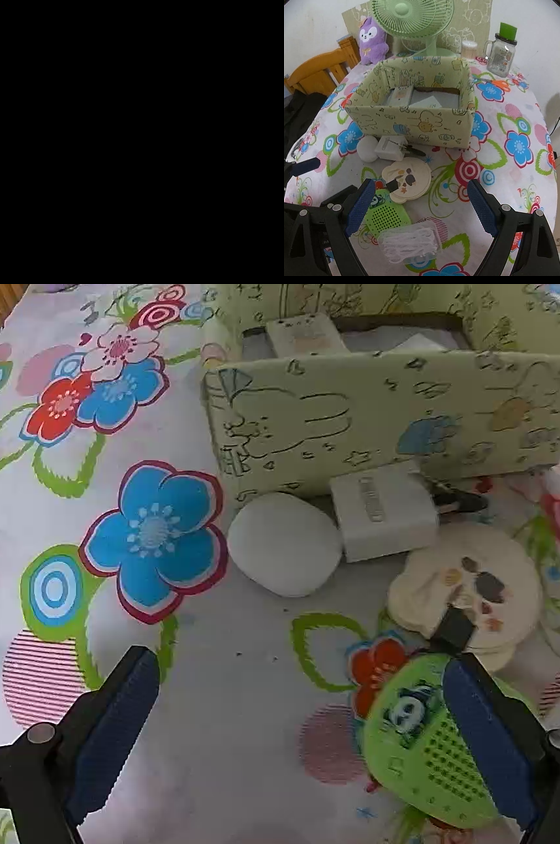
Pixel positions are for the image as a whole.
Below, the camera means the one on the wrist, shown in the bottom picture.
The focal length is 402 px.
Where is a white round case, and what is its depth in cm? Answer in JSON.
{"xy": [285, 544], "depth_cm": 18.9}
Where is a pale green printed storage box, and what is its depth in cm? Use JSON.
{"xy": [398, 412], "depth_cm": 15.6}
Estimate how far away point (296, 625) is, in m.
0.189
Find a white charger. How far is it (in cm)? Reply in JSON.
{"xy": [382, 515], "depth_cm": 18.2}
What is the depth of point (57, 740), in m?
0.067
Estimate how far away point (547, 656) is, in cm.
18.0
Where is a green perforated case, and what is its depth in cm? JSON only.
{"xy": [425, 740], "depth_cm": 15.8}
